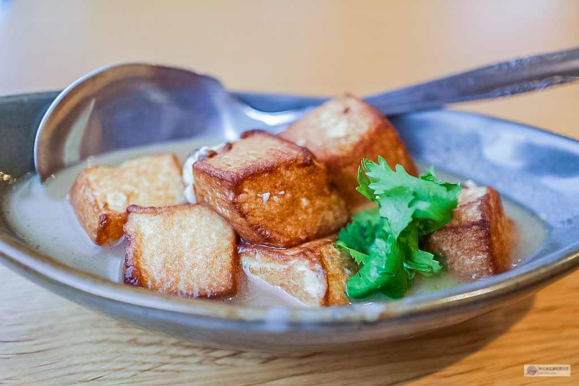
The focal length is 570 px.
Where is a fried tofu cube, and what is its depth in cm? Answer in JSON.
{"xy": [270, 190], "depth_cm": 14.5}
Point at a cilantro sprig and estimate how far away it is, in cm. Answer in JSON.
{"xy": [395, 227], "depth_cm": 13.3}
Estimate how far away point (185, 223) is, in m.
0.149
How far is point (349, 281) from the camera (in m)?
0.138
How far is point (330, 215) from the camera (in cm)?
15.7
